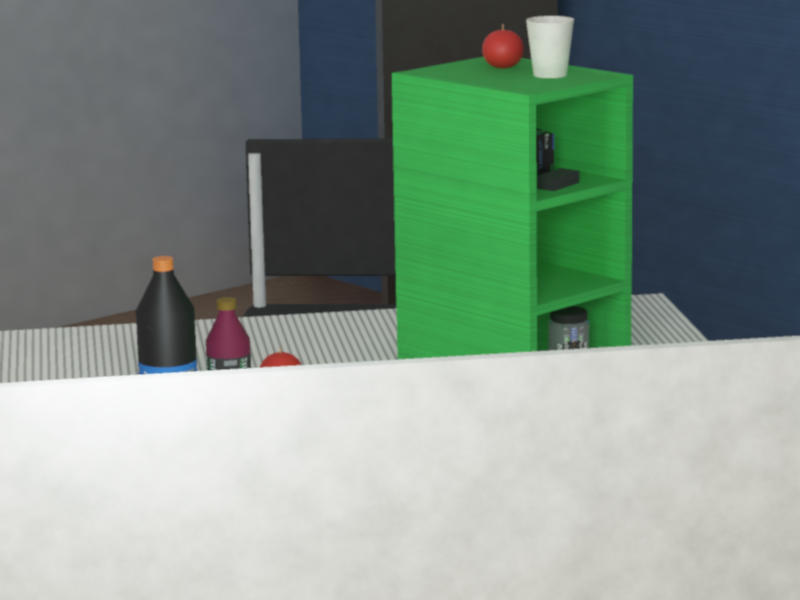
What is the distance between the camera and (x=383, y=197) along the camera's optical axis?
5552 mm

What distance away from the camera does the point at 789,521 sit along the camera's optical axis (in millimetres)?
3385

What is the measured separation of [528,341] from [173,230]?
3709 millimetres

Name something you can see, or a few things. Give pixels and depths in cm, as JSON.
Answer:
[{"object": "cup", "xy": [550, 45], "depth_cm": 383.6}]

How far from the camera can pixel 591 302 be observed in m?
4.01

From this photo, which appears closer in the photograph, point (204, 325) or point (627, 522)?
point (627, 522)

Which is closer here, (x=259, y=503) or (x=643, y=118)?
(x=259, y=503)

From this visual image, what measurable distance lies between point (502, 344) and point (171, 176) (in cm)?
363.2

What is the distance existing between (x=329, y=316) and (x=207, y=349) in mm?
696

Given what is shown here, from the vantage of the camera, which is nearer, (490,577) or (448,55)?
(490,577)

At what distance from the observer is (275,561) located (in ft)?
10.80

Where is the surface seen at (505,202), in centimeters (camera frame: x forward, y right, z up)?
(379.2, 16.4, 15.2)

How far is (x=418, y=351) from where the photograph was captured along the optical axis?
157.90 inches

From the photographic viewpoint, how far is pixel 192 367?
3.65m

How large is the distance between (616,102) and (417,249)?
401mm

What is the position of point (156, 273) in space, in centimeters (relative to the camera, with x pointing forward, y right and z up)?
(361.7, -36.1, 3.9)

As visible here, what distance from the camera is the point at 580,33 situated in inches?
261.23

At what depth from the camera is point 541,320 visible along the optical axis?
13.463 feet
